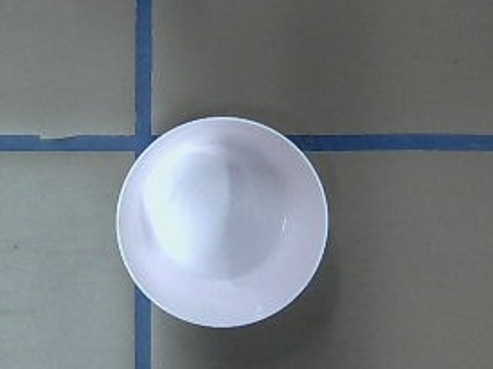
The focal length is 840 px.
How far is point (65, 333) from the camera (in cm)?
53.3
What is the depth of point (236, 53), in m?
0.52
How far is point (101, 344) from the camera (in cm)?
53.3
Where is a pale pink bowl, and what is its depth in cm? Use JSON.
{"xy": [224, 220], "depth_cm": 51.9}
